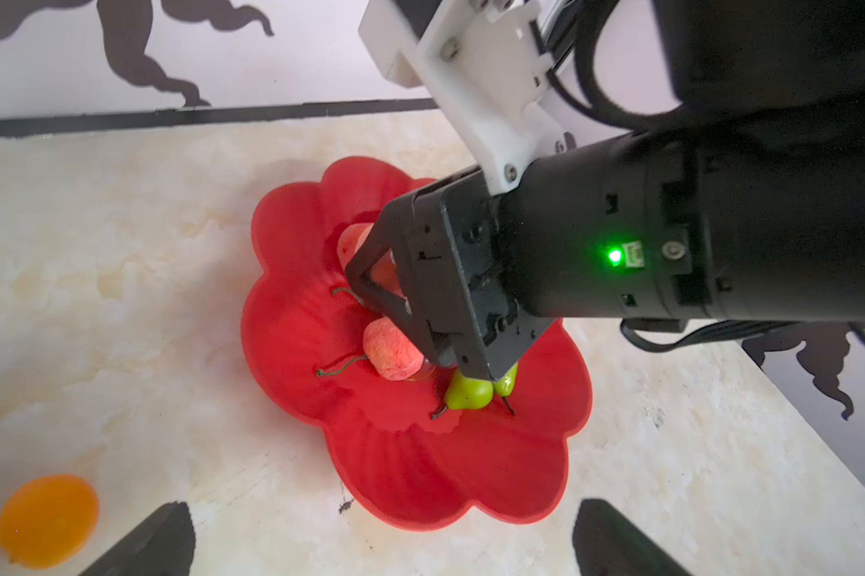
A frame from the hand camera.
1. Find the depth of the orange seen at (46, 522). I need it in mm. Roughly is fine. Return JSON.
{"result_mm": 156}
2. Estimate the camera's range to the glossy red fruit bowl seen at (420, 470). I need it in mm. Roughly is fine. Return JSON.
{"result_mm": 236}
